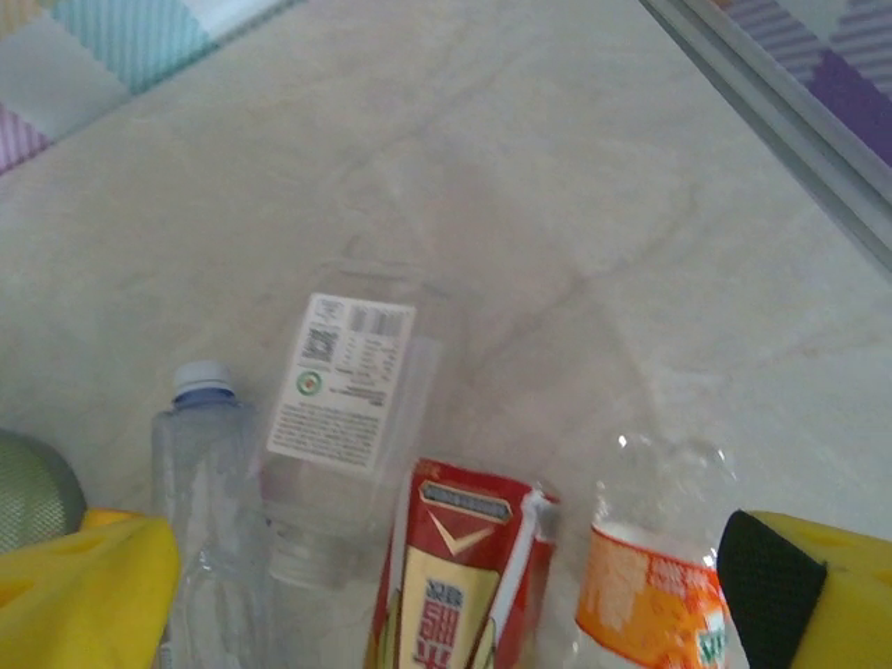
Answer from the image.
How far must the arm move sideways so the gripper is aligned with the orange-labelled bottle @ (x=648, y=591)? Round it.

0.08 m to the right.

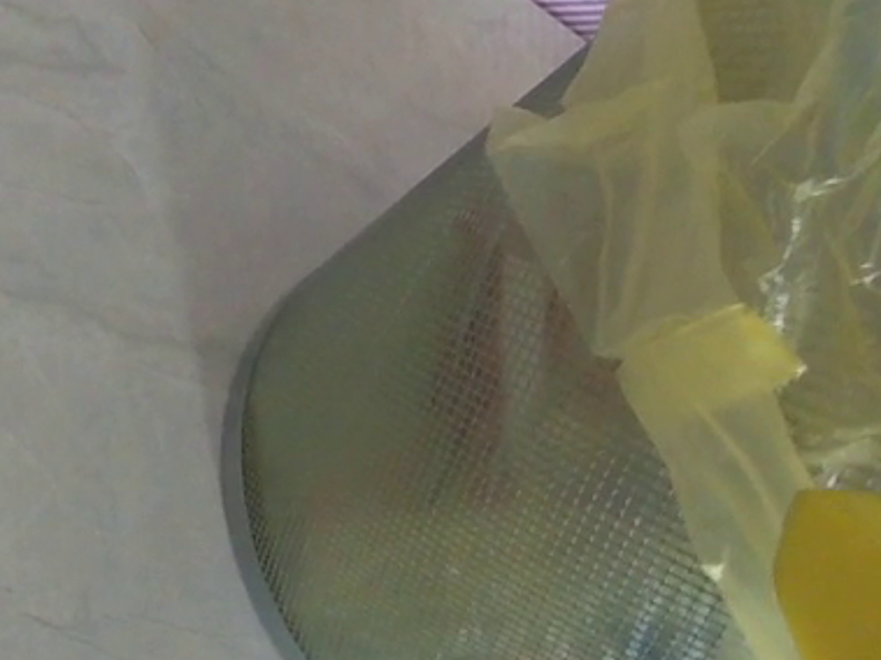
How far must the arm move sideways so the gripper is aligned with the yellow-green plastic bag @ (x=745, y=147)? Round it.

0.07 m to the right.

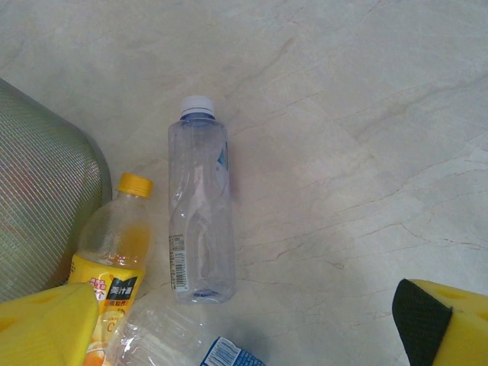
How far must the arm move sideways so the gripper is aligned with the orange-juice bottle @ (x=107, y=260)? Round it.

0.11 m to the left.

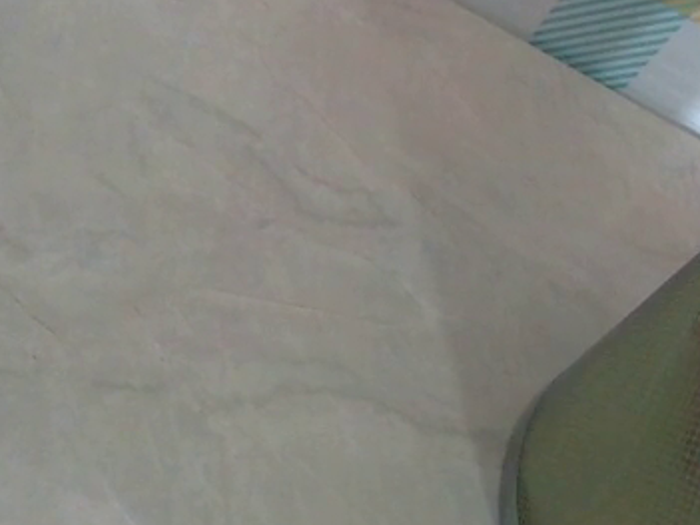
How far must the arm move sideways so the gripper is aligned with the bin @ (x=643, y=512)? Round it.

0.12 m to the right.

